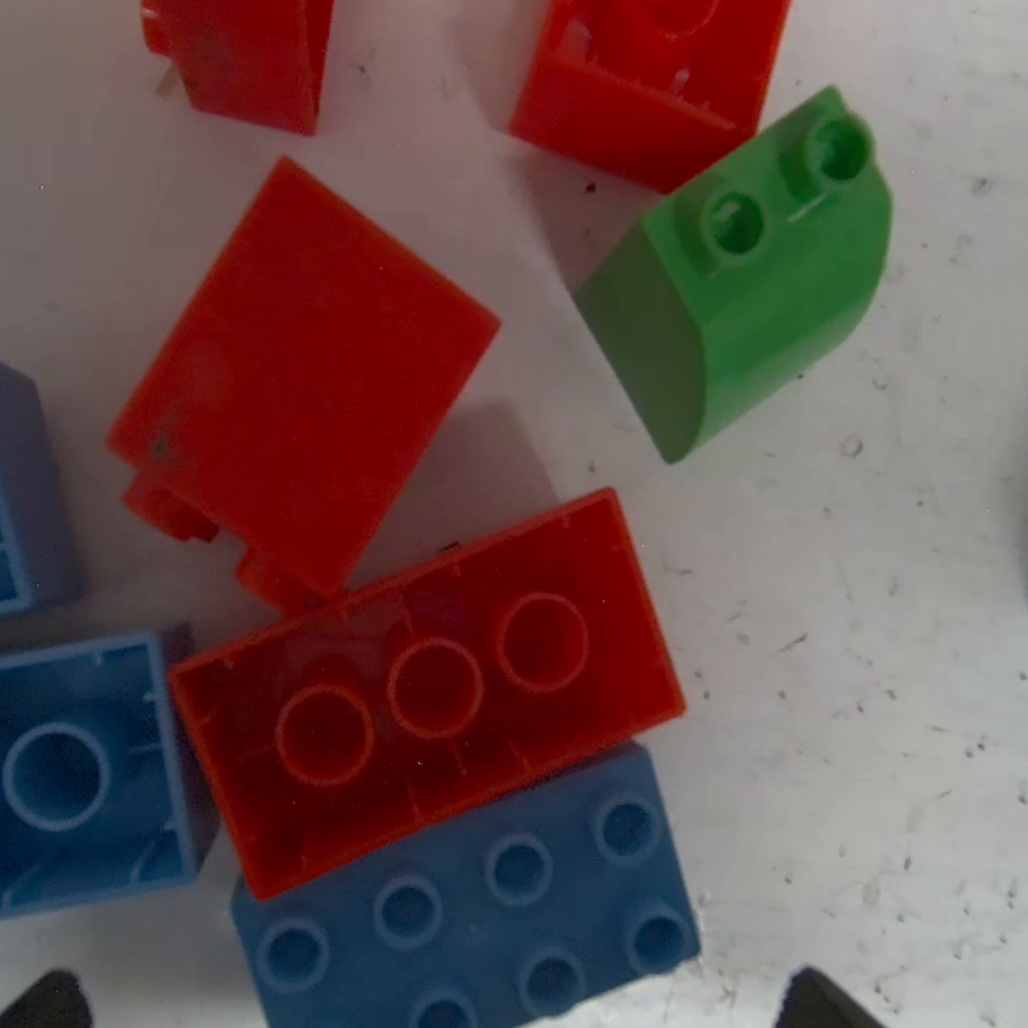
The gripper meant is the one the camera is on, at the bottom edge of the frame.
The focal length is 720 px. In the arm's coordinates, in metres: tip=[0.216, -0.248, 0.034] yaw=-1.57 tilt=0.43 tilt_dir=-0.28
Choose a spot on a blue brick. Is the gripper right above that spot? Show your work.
Blue brick: at (527, 904)
Spot straight below the gripper: (417, 984)
Error right in the image: about 0.016 m
Error up in the image: about 0.010 m
Image right, in the arm's axes = (cos(yaw), sin(yaw)) = (cos(-1.57), sin(-1.57)) = (0.001, -1.000)
Image up, in the arm's axes = (-sin(yaw), cos(yaw)) = (1.000, 0.001)
Move = error right * image right + error up * image up = 0.016 * (0.001, -1.000) + 0.010 * (1.000, 0.001) = (0.010, -0.016) m
New position = tip + move = (0.216, -0.248) + (0.010, -0.016) = (0.226, -0.264) m
Distance to move = sqrt(0.010^2 + (-0.016)^2) = 0.019 m
Lined up (within 0.02 m)? 0.019 < 0.02, so yes
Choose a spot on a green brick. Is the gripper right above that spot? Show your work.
Green brick: at (739, 281)
Spot straight below the gripper: (417, 984)
Error right in the image: about 0.041 m
Error up in the image: about 0.089 m
Image right, in the arm's axes = (cos(yaw), sin(yaw)) = (cos(-1.57), sin(-1.57)) = (0.001, -1.000)
Image up, in the arm's axes = (-sin(yaw), cos(yaw)) = (1.000, 0.001)
Move = error right * image right + error up * image up = 0.041 * (0.001, -1.000) + 0.089 * (1.000, 0.001) = (0.089, -0.041) m
New position = tip + move = (0.216, -0.248) + (0.089, -0.041) = (0.305, -0.289) m
Distance to move = sqrt(0.089^2 + (-0.041)^2) = 0.098 m
Lined up (within 0.02 m)? 0.098 >= 0.02, so no
